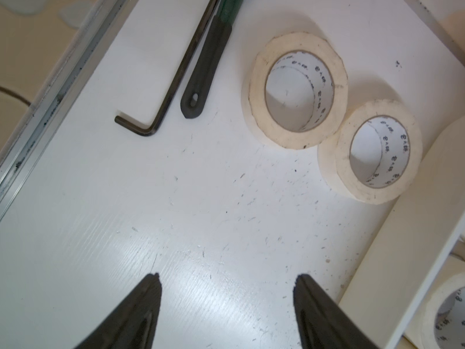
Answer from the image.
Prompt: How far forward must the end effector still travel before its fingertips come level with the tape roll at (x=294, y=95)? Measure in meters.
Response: 0.200m

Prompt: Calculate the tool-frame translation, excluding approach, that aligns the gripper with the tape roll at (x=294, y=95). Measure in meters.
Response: Right 0.084m, up 0.060m

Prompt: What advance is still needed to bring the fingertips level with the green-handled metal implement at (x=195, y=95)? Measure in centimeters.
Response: 18.0cm

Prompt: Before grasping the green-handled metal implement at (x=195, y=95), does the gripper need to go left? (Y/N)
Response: Y

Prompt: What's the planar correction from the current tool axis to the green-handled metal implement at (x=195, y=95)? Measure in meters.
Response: Left 0.038m, up 0.062m

